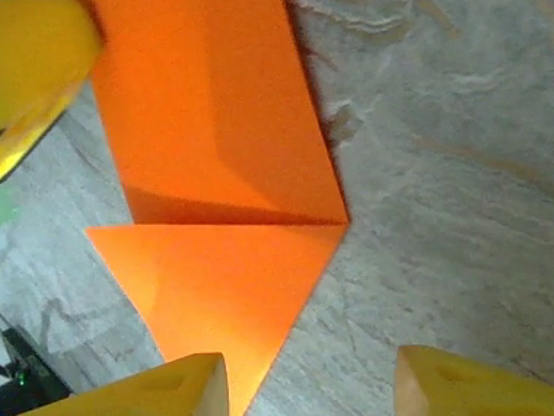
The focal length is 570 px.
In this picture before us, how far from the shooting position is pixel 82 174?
227 millimetres

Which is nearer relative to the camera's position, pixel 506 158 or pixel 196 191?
pixel 506 158

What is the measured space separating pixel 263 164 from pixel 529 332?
62 millimetres

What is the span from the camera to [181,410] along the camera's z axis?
0.074 meters

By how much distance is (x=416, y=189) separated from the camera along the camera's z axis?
0.094 m

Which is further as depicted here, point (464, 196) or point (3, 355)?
point (3, 355)

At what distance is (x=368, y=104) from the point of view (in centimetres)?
9.5

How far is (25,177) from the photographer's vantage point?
301 millimetres

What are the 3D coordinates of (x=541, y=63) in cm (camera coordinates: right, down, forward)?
(3.4, -1.8, 6.9)

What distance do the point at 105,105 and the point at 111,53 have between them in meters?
0.021

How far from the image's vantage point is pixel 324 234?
0.383 feet

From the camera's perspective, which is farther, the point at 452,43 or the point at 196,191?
the point at 196,191

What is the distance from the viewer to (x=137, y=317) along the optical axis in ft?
0.774

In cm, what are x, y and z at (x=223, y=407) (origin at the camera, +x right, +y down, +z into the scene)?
(-0.8, 3.2, 9.4)

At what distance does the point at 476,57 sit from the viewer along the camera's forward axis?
76mm

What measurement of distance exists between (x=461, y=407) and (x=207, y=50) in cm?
8.6

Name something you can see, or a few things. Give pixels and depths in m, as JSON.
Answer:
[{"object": "paper", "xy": [187, 59], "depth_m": 0.129}]
